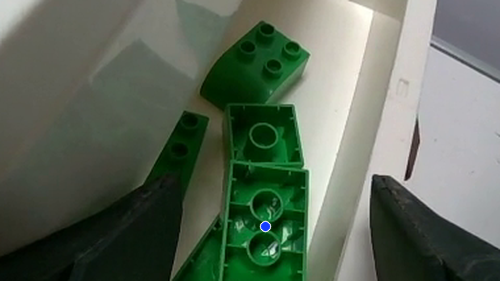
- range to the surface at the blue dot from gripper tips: 5 cm
